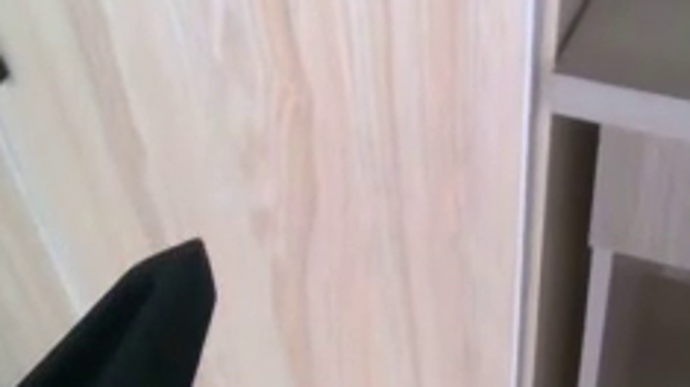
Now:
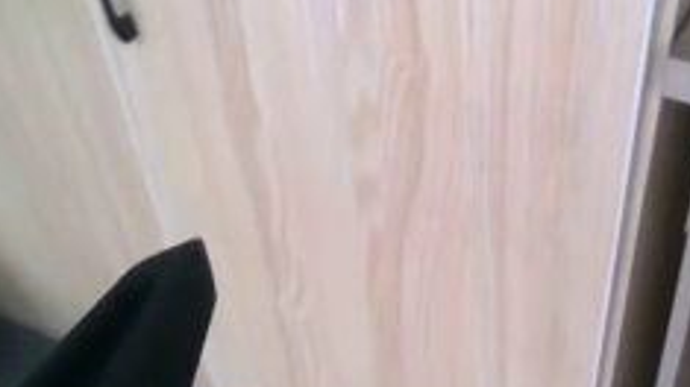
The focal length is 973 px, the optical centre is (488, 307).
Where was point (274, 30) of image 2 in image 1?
[150, 65]
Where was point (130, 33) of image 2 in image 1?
[0, 74]
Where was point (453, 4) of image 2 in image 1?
[331, 30]
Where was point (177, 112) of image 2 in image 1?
[60, 153]
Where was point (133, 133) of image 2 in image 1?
[17, 176]
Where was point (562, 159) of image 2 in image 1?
[457, 181]
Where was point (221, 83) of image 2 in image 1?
[102, 121]
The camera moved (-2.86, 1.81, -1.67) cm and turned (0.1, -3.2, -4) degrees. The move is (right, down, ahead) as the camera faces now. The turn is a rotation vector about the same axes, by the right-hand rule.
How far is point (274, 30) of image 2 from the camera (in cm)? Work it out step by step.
Same point in image 1: (150, 65)
Lens distortion: small
Corrected for the turn = (150, 65) rotated by (-0.1, 3.2, 4) degrees = (227, 50)
Parallax in x = 227 - 274 = -47 px
Pixels from centre = 227 - 488 = -261 px
Depth = (focal length · move right - pixels from centre · move ahead) / parallax = (973 · (-2.86) - (-261) · (-1.67)) / (-47) = (-2782.78 - 435.87) / (-47) = -3218.65 / (-47) = 68.5 cm
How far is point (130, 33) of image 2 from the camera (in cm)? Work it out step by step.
Same point in image 1: (0, 74)
Lens distortion: small
Corrected for the turn = (0, 74) rotated by (-0.1, 3.2, 4) degrees = (83, 51)
Parallax in x = 83 - 130 = -47 px
Pixels from centre = 83 - 488 = -405 px
Depth = (focal length · move right - pixels from centre · move ahead) / parallax = (973 · (-2.86) - (-405) · (-1.67)) / (-47) = (-2782.78 - 676.35) / (-47) = -3459.13 / (-47) = 73.6 cm
